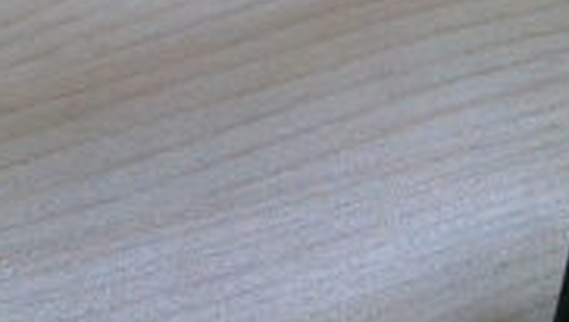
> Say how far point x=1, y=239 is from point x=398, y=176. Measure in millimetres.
67
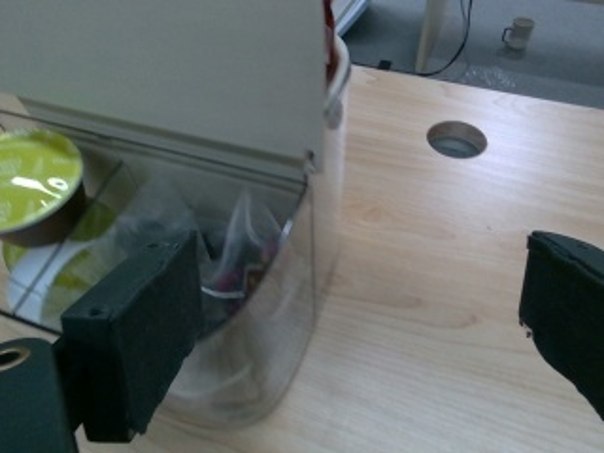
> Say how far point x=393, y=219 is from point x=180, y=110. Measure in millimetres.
180
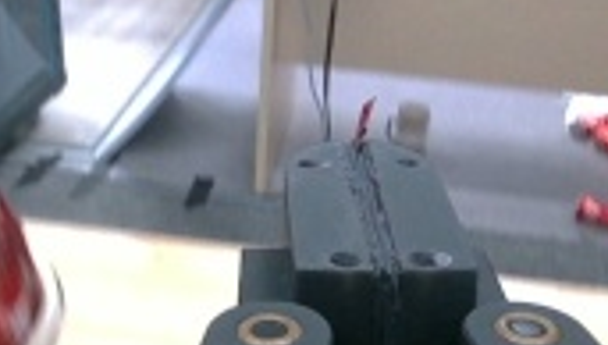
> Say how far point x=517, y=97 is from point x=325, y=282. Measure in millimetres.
2384
